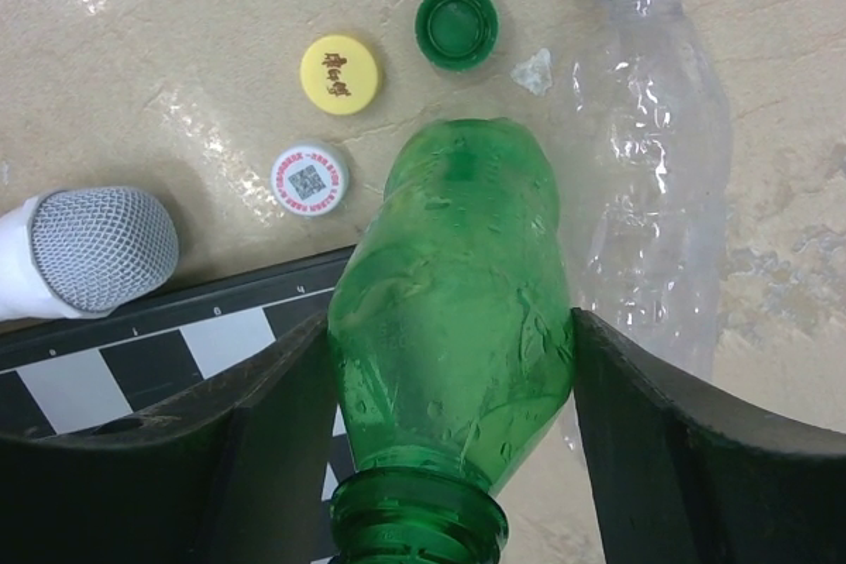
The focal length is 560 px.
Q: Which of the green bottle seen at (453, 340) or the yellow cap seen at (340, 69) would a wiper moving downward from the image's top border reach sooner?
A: The yellow cap.
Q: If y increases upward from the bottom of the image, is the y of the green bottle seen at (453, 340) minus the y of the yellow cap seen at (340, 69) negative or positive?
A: Negative.
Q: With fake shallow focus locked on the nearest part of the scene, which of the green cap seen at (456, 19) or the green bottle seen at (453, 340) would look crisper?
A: The green bottle.
